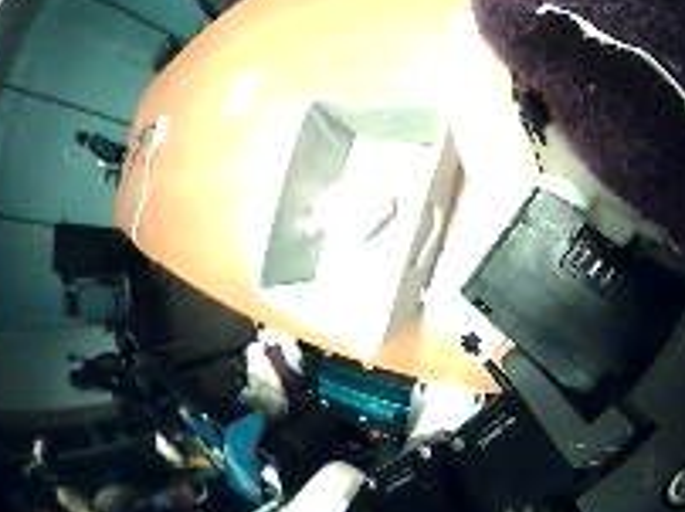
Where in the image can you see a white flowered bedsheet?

There isn't a white flowered bedsheet in this view.

What is the true 3D distance from pixel <469, 167> to pixel <252, 432> in millimeters? Tell me briefly.

I'd say 779 mm.

